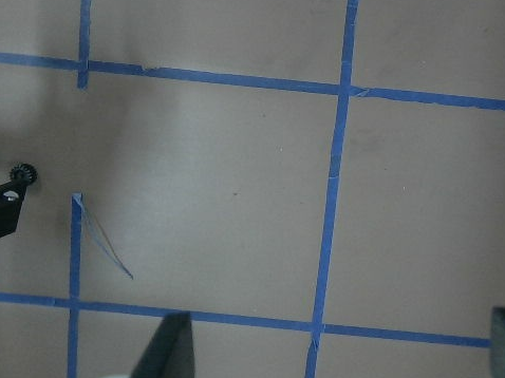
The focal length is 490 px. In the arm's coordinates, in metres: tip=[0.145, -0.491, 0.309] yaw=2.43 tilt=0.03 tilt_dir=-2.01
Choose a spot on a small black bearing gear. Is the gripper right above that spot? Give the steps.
Small black bearing gear: at (21, 171)
Spot straight below the gripper: (318, 178)
Gap right in the image: about -0.284 m
Gap up in the image: about 0.015 m
Image right, in the arm's axes = (cos(yaw), sin(yaw)) = (cos(2.43), sin(2.43)) = (-0.757, 0.653)
Image up, in the arm's axes = (-sin(yaw), cos(yaw)) = (-0.653, -0.757)
Move = gap right * image right + gap up * image up = -0.284 * (-0.757, 0.653) + 0.015 * (-0.653, -0.757) = (0.205, -0.197) m
Goal = tip + move = (0.145, -0.491) + (0.205, -0.197) = (0.350, -0.688) m
Distance to move = sqrt(0.205^2 + (-0.197)^2) = 0.284 m
Lined up (within 0.02 m)? 0.284 >= 0.02, so no
